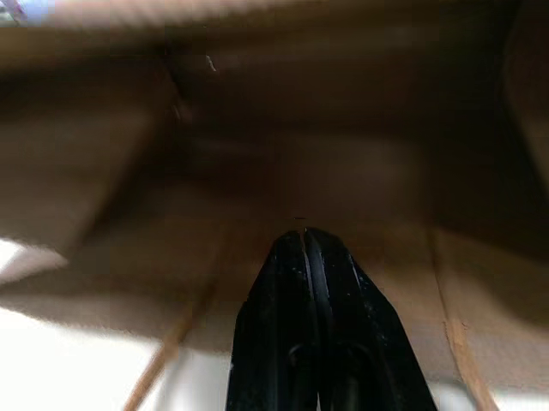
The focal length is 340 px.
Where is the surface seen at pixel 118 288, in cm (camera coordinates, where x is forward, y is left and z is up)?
(11.8, 5.3, -2.9)

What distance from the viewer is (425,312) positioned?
9.3 centimetres

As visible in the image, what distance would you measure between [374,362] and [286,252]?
0.03 metres

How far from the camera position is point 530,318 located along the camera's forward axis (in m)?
0.09

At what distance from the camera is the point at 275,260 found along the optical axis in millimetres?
77

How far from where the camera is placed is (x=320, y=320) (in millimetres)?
65

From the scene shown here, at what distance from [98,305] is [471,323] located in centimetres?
11.6

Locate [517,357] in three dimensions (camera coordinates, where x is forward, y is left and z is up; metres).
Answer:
(0.082, -0.061, -0.037)

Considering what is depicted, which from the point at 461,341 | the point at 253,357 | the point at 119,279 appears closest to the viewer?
the point at 253,357

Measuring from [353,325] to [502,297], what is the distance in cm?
5.8

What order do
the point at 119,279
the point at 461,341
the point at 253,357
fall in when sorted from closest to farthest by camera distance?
the point at 253,357 < the point at 461,341 < the point at 119,279

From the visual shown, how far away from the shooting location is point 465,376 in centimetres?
8.0

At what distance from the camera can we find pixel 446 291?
0.10m

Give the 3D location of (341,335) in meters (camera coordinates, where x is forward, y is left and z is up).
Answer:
(0.060, -0.013, -0.023)

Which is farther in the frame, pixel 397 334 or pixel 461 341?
pixel 461 341

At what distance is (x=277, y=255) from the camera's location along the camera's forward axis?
0.08 metres

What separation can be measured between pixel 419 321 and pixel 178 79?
15.2cm

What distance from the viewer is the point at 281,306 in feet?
0.21

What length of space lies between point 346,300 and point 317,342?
1.1 cm

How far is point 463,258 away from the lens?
103 millimetres

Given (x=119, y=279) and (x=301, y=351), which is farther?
(x=119, y=279)

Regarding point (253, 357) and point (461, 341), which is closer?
point (253, 357)
